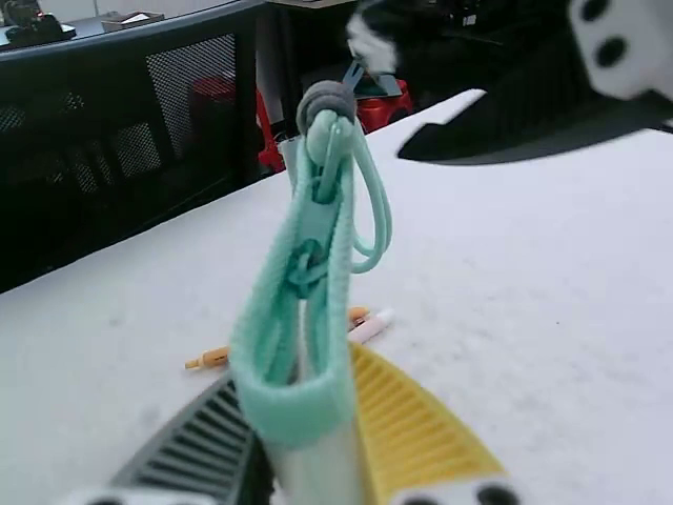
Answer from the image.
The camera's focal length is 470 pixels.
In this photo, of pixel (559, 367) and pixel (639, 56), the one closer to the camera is pixel (639, 56).
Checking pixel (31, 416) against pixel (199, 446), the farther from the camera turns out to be pixel (31, 416).
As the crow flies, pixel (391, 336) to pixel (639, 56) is 282 millimetres.
